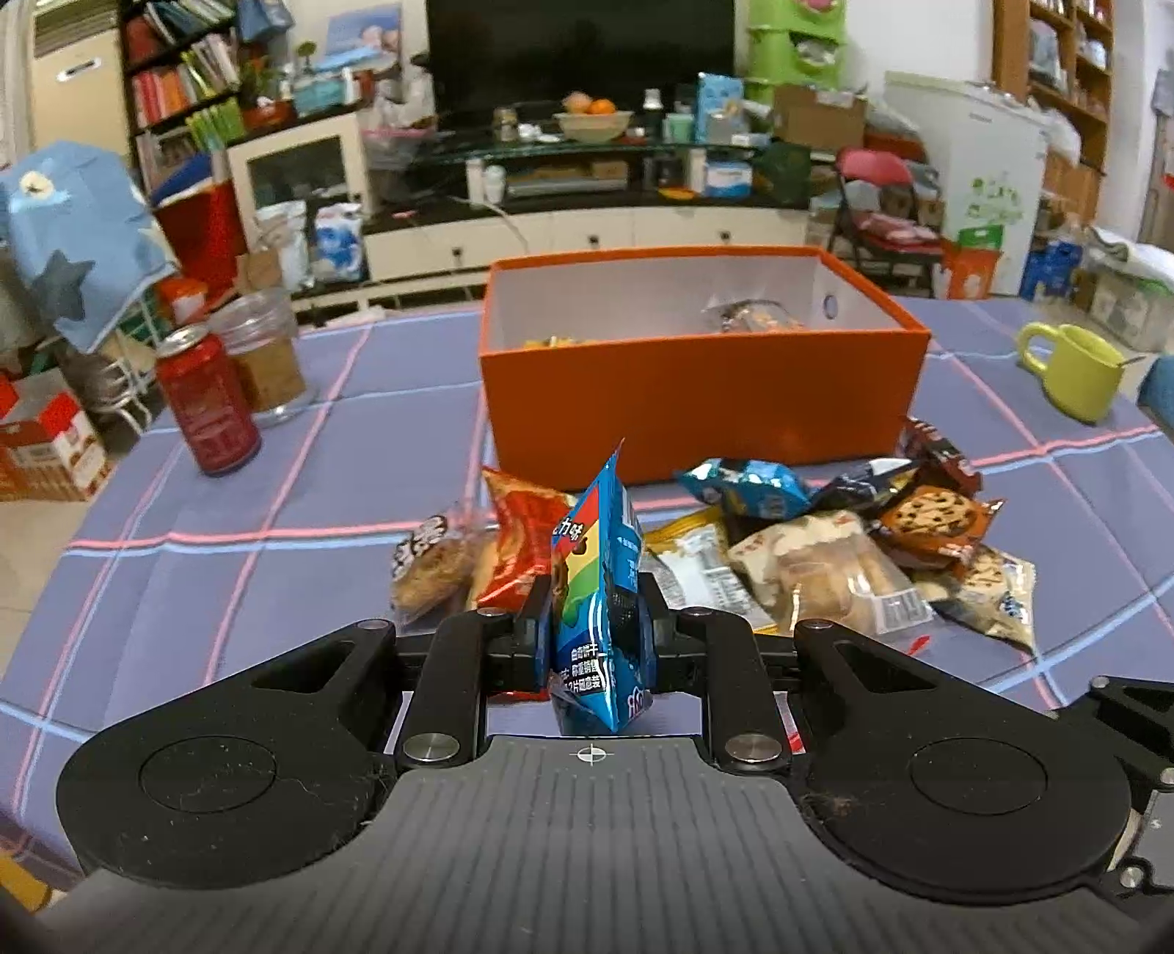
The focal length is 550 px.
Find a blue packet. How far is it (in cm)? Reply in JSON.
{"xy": [596, 687], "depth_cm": 10.5}
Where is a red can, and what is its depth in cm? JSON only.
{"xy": [197, 372], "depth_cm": 32.3}
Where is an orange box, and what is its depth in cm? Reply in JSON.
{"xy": [654, 379], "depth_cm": 29.9}
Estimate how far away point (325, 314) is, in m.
1.546
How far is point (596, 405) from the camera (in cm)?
30.5
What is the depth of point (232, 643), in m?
0.250
